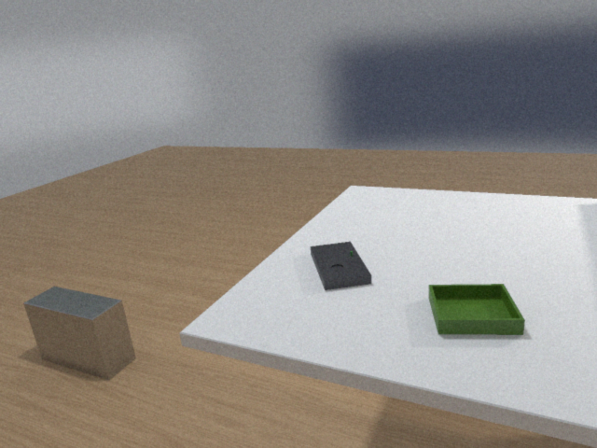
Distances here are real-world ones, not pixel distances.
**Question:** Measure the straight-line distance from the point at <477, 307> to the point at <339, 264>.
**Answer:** 0.283 m

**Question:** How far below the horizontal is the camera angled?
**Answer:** 21 deg

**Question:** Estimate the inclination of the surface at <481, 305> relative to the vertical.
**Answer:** 90 deg

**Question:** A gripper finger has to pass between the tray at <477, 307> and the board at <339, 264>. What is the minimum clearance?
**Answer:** 0.115 m

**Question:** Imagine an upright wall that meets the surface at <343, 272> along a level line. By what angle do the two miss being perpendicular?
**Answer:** 4 deg

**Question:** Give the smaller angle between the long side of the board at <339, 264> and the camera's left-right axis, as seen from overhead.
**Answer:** 82 deg

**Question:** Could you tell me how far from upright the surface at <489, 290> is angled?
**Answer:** 1 deg

